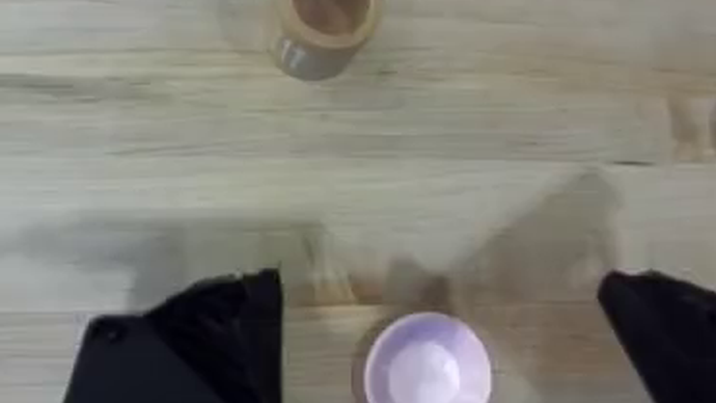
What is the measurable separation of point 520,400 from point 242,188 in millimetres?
219

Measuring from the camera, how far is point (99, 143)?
0.401m

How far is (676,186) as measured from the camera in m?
0.499

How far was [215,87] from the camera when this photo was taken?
0.424 m

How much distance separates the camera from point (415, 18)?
0.465m

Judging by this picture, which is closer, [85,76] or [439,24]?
[85,76]

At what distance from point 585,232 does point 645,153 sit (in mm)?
71

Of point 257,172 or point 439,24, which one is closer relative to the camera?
point 257,172

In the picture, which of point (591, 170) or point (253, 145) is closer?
point (253, 145)

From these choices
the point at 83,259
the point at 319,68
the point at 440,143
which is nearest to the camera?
the point at 83,259

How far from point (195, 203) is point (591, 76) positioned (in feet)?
0.908

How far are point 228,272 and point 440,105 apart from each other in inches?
6.84

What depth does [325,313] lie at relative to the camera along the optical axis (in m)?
0.423

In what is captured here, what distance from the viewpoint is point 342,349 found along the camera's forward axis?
0.423 m

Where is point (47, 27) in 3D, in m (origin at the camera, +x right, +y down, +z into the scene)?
(-0.182, -0.102, 0.402)

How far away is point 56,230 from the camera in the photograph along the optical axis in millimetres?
388

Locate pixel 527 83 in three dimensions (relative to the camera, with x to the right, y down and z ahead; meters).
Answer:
(0.110, -0.076, 0.480)

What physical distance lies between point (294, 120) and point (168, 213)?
9.6 cm

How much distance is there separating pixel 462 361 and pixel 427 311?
37mm

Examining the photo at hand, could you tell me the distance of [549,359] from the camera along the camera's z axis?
458 mm

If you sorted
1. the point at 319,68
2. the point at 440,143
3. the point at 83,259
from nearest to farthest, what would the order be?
the point at 83,259 < the point at 319,68 < the point at 440,143

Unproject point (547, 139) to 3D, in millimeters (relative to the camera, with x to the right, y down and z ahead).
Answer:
(122, -40, 478)

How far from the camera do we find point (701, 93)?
51.4cm
